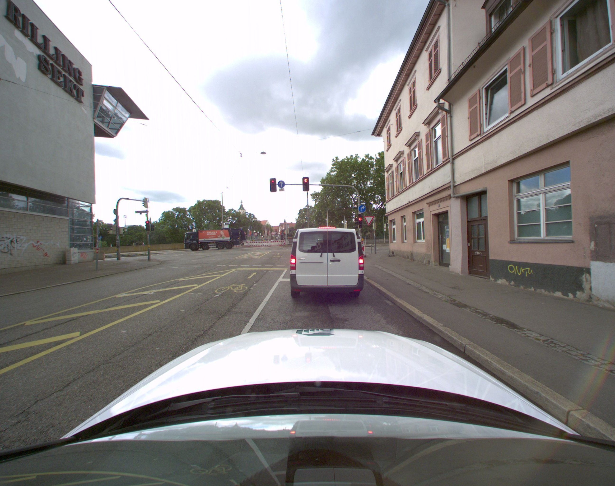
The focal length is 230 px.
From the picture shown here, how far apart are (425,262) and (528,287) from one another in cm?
596

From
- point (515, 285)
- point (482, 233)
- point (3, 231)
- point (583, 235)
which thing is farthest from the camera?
point (3, 231)

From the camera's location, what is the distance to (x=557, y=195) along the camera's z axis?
18.5 ft

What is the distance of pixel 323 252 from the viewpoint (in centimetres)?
557

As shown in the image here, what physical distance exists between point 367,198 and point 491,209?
35.7 metres

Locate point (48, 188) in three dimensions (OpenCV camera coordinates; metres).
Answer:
(-16.16, -3.23, 14.09)

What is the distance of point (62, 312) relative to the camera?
203 inches

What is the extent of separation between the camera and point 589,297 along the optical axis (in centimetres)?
486

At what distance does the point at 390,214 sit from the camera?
18345mm

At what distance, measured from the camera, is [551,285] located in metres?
5.66

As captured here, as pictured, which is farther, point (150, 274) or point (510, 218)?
point (150, 274)

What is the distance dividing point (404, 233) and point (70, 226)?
2441 centimetres

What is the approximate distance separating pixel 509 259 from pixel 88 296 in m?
12.5

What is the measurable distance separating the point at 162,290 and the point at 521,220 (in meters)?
11.1

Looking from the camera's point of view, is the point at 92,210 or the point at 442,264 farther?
the point at 92,210

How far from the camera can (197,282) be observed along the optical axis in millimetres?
8509

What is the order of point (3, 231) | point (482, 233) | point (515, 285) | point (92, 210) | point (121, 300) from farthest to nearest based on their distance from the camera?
point (92, 210) > point (3, 231) > point (482, 233) > point (515, 285) > point (121, 300)

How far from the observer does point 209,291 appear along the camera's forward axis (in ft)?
23.2

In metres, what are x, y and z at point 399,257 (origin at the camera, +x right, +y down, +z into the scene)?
(6.14, 1.08, 16.06)

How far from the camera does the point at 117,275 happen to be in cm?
1157

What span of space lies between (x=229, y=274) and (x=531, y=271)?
33.8ft

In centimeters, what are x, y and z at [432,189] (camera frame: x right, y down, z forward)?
(589, -253, 1121)

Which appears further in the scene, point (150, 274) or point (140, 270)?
point (140, 270)
